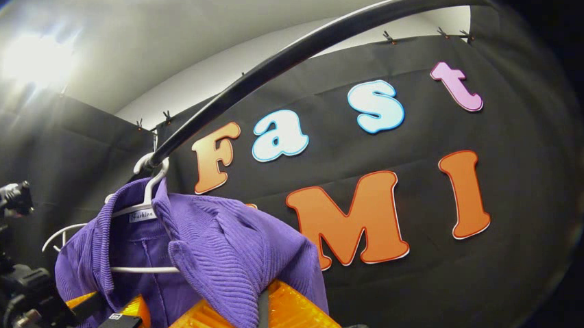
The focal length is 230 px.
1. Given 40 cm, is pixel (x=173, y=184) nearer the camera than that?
No
